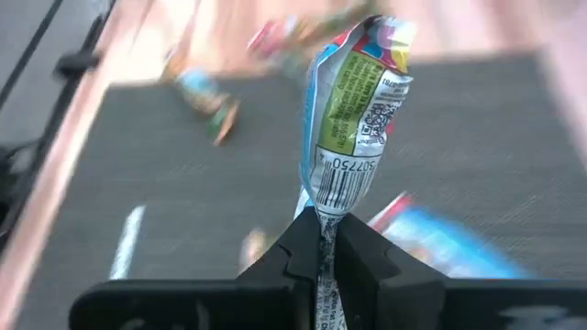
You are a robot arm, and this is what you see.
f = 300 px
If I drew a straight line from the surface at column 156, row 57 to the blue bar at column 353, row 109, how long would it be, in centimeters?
38.0

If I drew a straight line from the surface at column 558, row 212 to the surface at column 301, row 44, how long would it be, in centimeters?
28.1

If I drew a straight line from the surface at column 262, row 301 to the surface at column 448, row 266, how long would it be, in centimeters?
20.9

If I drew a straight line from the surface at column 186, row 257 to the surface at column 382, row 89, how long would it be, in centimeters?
23.2

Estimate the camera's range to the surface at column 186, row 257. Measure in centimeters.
25.5

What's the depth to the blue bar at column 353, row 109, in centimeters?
8.4

